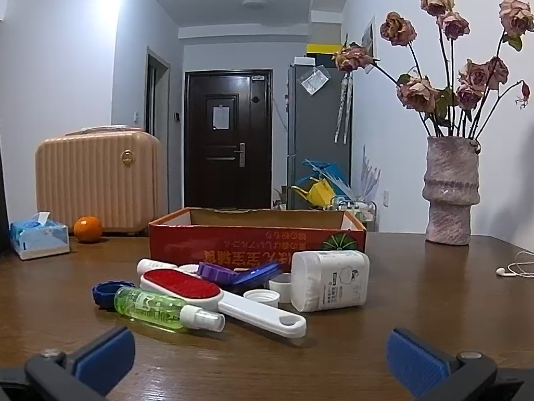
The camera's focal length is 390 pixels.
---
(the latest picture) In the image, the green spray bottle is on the left.
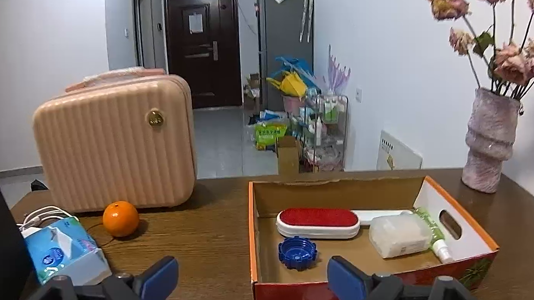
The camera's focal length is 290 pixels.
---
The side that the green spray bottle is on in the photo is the right.
